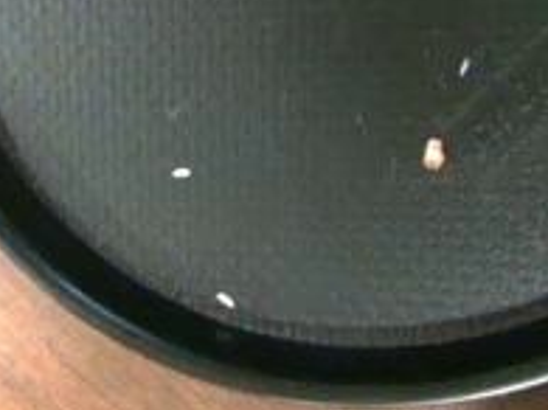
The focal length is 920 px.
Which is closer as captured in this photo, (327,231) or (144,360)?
(327,231)

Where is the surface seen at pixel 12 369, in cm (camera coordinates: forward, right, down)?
(35.7, -10.1, 6.4)

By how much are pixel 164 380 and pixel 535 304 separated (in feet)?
0.449

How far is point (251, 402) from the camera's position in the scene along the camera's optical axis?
0.321 meters

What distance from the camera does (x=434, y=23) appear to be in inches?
11.38

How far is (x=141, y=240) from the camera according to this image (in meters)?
0.330

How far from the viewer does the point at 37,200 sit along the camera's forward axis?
345 millimetres

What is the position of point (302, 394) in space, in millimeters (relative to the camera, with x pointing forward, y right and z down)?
(291, 9, 61)

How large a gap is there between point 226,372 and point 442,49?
0.126 meters

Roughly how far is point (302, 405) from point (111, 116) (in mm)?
124

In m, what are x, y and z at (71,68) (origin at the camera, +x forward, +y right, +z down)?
(0.339, -0.073, -0.049)

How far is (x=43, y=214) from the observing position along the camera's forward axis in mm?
343

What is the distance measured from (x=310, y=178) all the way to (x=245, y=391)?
0.243 feet

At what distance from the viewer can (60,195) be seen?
13.47 inches

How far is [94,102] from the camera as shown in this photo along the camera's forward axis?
33.6cm

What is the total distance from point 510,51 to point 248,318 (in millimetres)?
124

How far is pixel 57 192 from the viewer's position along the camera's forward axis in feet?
1.124

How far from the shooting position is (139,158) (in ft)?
1.082

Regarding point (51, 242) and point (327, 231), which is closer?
point (327, 231)

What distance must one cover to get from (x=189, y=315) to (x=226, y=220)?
0.120 feet
